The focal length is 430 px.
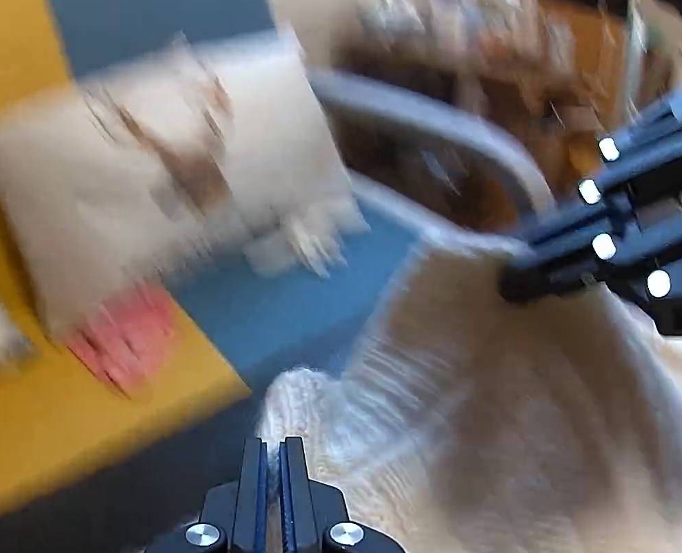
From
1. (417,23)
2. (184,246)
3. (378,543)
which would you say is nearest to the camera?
(378,543)

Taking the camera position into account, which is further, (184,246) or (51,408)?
(184,246)

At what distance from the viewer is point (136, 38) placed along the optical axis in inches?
20.42

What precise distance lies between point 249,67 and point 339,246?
29.1 cm

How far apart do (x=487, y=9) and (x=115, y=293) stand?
113.0cm

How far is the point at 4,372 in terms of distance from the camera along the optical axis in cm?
42.6

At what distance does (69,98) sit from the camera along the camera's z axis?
0.429 meters

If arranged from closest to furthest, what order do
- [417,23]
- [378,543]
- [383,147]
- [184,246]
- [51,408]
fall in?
[378,543]
[51,408]
[184,246]
[417,23]
[383,147]

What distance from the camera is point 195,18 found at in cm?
56.6

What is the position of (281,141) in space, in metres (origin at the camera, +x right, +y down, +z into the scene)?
(-0.078, -0.195, 0.588)

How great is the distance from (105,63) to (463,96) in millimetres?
800

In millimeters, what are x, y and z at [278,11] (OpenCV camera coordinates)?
(-117, -652, 887)

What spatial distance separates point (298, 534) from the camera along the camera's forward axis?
71 millimetres

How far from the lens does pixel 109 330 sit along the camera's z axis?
1.545 feet

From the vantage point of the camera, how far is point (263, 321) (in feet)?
1.617

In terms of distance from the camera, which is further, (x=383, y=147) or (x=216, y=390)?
(x=383, y=147)

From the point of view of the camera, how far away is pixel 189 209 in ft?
1.726

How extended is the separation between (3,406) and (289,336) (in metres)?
0.374

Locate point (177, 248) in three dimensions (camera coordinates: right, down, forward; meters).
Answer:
(-0.213, -0.040, 0.535)

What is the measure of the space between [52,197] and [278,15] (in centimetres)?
74.5

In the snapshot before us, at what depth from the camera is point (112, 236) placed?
0.472 metres

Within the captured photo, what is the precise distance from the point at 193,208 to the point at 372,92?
1.063 feet

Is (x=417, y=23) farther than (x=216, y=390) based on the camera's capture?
Yes
